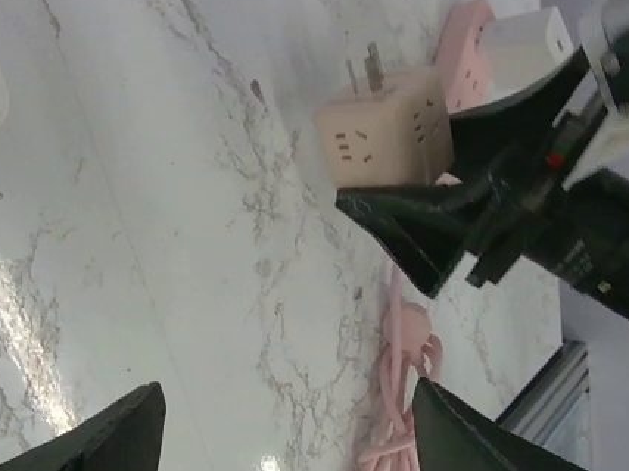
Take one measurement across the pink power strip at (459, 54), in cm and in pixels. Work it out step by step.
Physical size ≈ 3.8 cm
Opposite edges: (436, 54), (483, 56)
Size in pixels = √((483 - 436)² + (56 - 54)²) = 47 px
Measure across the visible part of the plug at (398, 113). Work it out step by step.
Physical size ≈ 7.3 cm
Opposite edges: (315, 118), (446, 111)
Size in pixels = √((446 - 315)² + (118 - 111)²) = 131 px
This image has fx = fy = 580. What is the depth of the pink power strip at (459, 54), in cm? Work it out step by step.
Depth = focal length · physical size / size in pixels = 580 · 3.8 / 47 = 46.9 cm
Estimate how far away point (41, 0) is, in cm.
25.6
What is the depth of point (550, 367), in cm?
74.0
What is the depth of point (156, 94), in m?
0.301
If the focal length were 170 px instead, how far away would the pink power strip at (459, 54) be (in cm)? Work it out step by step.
Depth = focal length · physical size / size in pixels = 170 · 3.8 / 47 = 13.7 cm
